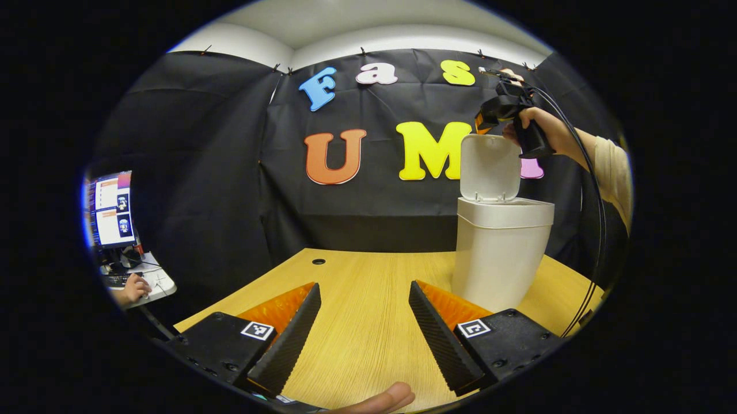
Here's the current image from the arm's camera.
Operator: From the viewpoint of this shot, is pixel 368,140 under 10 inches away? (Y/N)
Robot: N.
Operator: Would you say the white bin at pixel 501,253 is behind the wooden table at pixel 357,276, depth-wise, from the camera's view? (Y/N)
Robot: N.
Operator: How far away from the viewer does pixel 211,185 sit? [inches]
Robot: 21.0 inches.
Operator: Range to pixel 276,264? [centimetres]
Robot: 80.7 centimetres.
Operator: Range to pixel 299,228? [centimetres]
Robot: 78.2 centimetres.
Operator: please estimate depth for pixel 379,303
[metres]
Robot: 0.352 metres.
